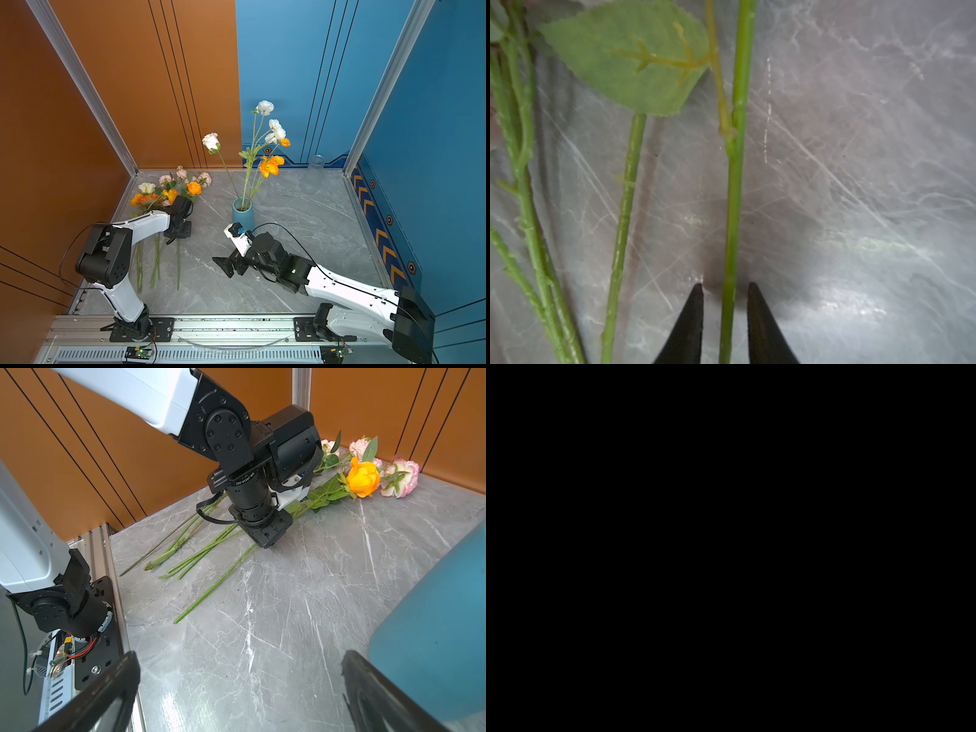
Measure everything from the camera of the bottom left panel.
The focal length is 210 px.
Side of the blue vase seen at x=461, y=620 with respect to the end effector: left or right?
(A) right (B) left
A
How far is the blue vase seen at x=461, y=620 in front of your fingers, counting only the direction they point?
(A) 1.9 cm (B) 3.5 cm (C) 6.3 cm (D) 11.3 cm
B
